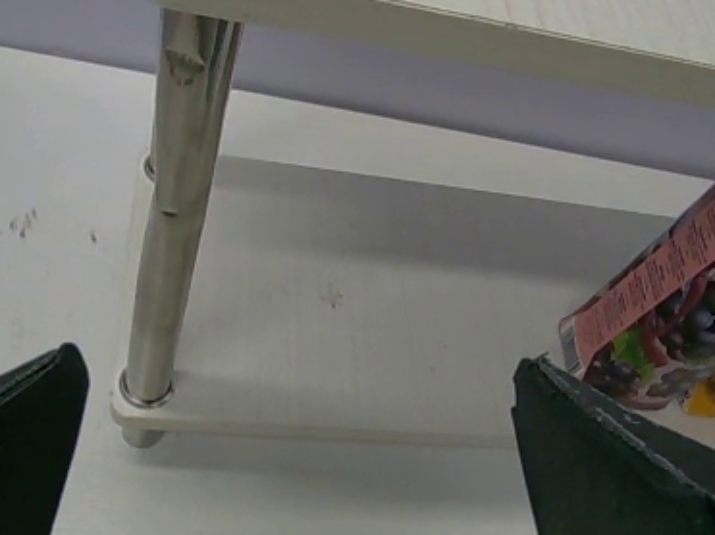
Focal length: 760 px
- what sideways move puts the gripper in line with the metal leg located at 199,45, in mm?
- 32 millimetres to the left.
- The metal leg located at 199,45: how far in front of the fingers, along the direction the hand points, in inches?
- 4.3 inches.
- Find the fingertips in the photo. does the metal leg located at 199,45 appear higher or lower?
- Higher.
